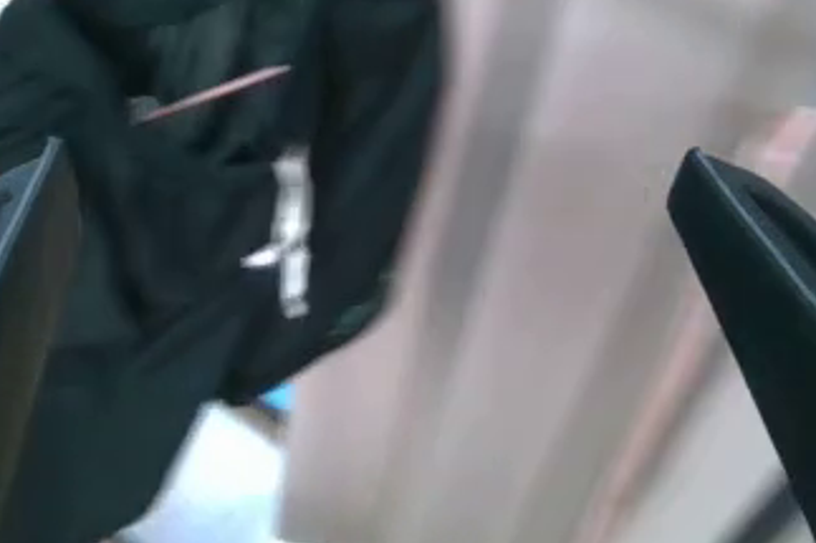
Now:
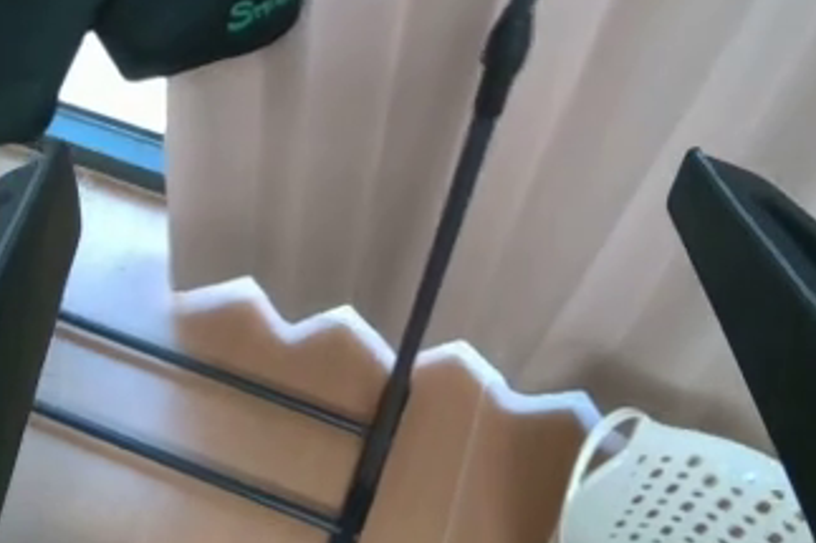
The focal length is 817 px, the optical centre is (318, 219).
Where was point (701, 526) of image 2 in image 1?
out of view
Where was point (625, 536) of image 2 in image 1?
out of view
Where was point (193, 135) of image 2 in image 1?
[317, 420]
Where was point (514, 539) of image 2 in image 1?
out of view
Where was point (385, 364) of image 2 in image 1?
out of view
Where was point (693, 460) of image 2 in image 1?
out of view
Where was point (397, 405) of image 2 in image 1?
out of view
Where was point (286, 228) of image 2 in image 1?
[401, 537]
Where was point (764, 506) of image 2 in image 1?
out of view
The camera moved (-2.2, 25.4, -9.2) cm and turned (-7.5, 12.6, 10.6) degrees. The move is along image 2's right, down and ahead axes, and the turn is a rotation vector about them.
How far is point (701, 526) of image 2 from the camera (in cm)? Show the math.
In image 1: out of view, so can't triangulate
Depth by eye ≈ 106.3 cm
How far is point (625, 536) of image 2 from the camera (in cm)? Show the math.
In image 1: out of view, so can't triangulate
Depth by eye ≈ 112.2 cm
